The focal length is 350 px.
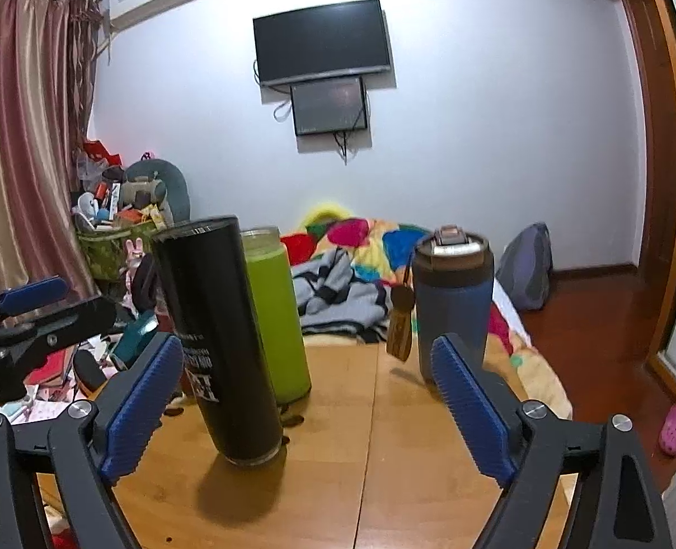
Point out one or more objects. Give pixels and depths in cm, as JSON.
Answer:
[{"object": "wooden tag", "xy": [400, 326], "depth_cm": 36.0}]

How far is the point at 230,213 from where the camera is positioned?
2.036 meters

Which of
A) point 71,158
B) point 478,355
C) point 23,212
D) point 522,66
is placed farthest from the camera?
point 71,158

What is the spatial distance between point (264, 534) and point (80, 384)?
75.4 cm

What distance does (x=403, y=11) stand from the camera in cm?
148.4

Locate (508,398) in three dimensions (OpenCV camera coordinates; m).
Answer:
(0.047, 0.034, 0.082)

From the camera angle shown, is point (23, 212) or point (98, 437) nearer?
point (98, 437)

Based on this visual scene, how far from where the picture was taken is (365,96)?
166.3cm

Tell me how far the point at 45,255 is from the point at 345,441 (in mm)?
2028

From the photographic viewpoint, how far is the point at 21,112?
1.158 metres

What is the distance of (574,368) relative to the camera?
1180 millimetres

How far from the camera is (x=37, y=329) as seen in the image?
0.103 meters

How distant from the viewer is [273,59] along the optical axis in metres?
1.622

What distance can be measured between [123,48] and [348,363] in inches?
101.39

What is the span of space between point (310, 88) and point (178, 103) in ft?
2.851

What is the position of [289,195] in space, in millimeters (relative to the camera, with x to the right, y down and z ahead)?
(-279, -461, 1961)

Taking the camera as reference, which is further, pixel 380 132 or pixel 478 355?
pixel 380 132

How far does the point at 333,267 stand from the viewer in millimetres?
876
